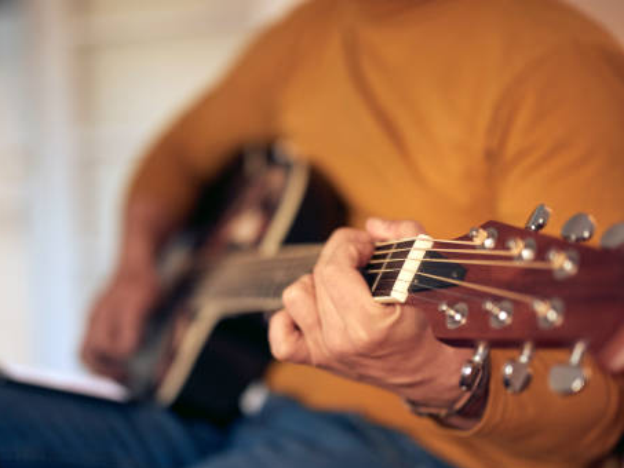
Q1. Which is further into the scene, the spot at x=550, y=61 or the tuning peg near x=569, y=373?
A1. the spot at x=550, y=61

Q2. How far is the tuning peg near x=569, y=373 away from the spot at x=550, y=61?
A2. 0.293 meters

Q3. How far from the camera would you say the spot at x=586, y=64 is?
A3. 0.646 meters

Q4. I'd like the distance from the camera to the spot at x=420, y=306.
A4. 0.518 meters

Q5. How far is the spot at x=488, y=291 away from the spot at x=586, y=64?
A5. 0.262 meters

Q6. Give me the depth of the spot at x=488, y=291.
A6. 0.493 meters

